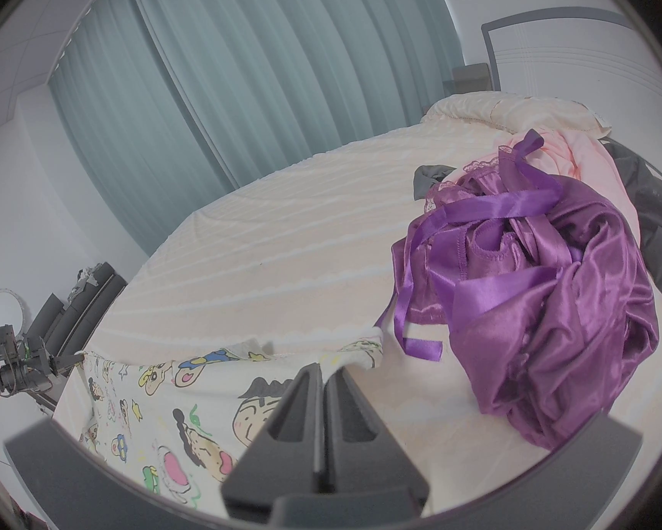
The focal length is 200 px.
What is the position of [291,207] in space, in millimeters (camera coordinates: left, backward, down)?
(99, -481, -144)

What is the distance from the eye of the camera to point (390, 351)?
161 millimetres

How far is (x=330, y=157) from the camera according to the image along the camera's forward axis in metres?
0.736

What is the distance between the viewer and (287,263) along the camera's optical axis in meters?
0.307

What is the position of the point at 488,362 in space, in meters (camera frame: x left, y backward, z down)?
(-0.091, -0.090, 0.055)

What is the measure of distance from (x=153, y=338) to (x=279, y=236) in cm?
32.9

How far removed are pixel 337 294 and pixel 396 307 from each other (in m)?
0.075

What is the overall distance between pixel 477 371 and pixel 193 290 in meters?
0.461

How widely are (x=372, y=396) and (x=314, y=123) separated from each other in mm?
1301

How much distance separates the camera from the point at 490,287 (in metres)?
0.101

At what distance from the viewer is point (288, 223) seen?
0.414 metres

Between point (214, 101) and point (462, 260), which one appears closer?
point (462, 260)

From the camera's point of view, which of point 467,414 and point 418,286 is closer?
point 467,414

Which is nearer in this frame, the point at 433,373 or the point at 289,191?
the point at 433,373

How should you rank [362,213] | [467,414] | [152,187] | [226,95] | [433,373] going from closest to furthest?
[467,414]
[433,373]
[362,213]
[226,95]
[152,187]

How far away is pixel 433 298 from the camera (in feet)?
0.538

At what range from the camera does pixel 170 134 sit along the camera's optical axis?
0.979m

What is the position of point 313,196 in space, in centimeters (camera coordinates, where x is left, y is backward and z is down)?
(4.2, -48.1, -17.2)

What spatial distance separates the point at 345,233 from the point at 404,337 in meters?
0.190

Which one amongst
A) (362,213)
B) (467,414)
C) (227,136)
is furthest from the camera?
(227,136)

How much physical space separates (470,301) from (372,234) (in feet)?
0.626

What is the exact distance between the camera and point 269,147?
111.9cm

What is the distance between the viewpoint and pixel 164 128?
942 millimetres
